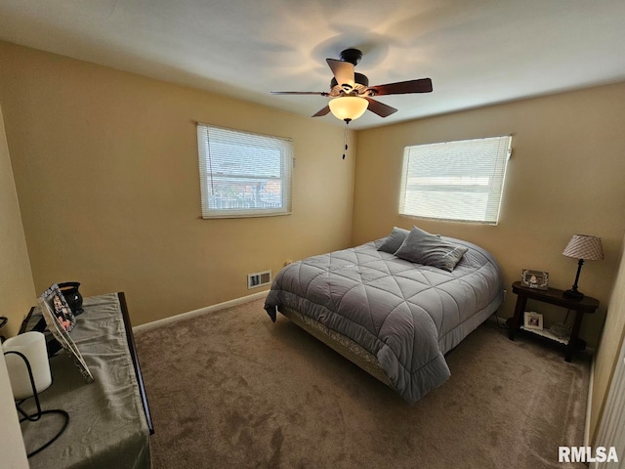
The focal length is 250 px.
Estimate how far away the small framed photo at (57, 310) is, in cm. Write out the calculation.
Edge pixels: (47, 289), (73, 327)
True size ≈ 25.4 cm
Apparent size = √((73 − 47)² + (327 − 289)²) = 46 px
Distance from the camera = focal length × true size / apparent size = 250 × 25.4 / 46 = 138.0 cm
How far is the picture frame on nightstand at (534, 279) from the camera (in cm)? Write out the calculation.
Edge pixels: (521, 279), (548, 279)
True size ≈ 27.7 cm
Apparent size = 548 − 521 = 27 px
Distance from the camera = focal length × true size / apparent size = 250 × 27.7 / 27 = 256.5 cm
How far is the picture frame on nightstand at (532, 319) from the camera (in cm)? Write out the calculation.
Edge pixels: (523, 320), (543, 320)
True size ≈ 19.6 cm
Apparent size = 543 − 523 = 20 px
Distance from the camera = focal length × true size / apparent size = 250 × 19.6 / 20 = 245.0 cm
